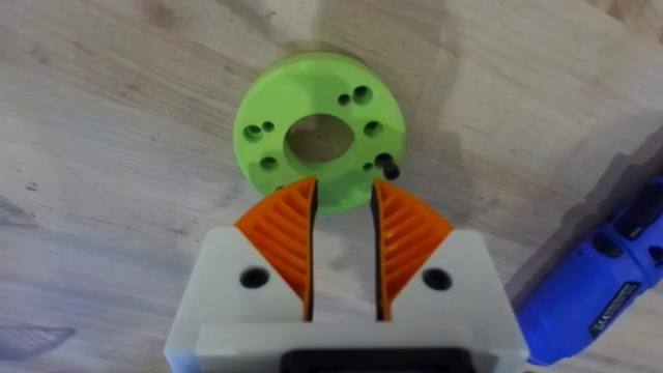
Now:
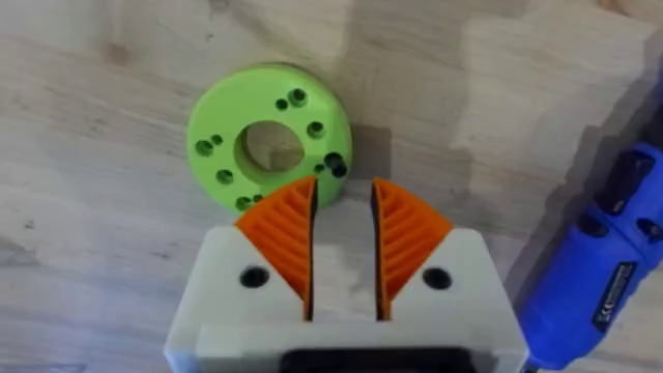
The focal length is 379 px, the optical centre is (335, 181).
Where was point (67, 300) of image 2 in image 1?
[65, 267]
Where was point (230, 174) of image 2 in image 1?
[272, 162]
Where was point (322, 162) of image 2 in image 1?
[372, 161]
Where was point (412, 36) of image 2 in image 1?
[482, 45]
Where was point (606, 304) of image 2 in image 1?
[604, 315]
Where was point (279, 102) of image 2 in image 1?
[342, 96]
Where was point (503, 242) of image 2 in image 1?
[516, 249]
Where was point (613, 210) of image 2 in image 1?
[630, 235]
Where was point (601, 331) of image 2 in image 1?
[593, 336]
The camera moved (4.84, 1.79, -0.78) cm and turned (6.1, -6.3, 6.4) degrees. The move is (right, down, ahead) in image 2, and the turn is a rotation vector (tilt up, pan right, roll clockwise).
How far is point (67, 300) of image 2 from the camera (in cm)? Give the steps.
Match in image 1: (65, 267)
Lens distortion: small
Corrected for the turn = (65, 267) rotated by (-6.1, 6.3, -6.4) degrees = (129, 330)
Parallax in x = 129 - 67 = 62 px
Pixels from centre = 129 - 335 = -206 px
Depth = (focal length · move right - pixels from centre · move ahead) / parallax = (379 · 4.84 - (-206) · (-0.78)) / 62 = (1834.36 - 160.68) / 62 = 1673.68 / 62 = 27.0 cm
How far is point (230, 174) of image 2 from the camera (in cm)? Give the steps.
Match in image 1: (272, 162)
Lens distortion: small
Corrected for the turn = (272, 162) rotated by (-6.1, 6.3, -6.4) degrees = (315, 207)
Parallax in x = 315 - 230 = 85 px
Pixels from centre = 315 - 335 = -20 px
Depth = (focal length · move right - pixels from centre · move ahead) / parallax = (379 · 4.84 - (-20) · (-0.78)) / 85 = (1834.36 - 15.6) / 85 = 1818.76 / 85 = 21.4 cm
